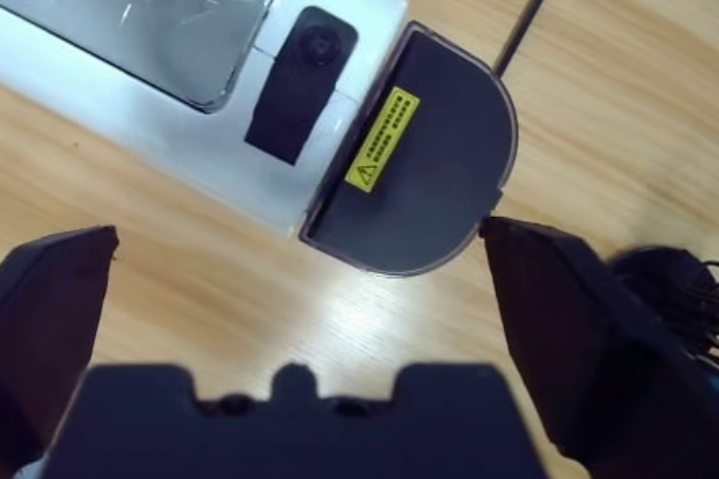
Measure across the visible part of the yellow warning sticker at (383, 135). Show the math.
Actual span: about 4.5 cm
Endpoints: (356, 186), (407, 93)
Span in the image = sqrt((407 - 356)^2 + (186 - 93)^2) = 106 px
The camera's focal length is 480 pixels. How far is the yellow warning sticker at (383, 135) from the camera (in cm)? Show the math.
Distance = focal length * actual span / span in the image = 480 * 4.5 / 106 = 20.4 cm
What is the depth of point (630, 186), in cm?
37.3
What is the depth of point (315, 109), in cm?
15.8
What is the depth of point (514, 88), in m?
0.37
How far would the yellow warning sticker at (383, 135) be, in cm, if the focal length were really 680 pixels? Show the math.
Distance = focal length * actual span / span in the image = 680 * 4.5 / 106 = 28.9 cm
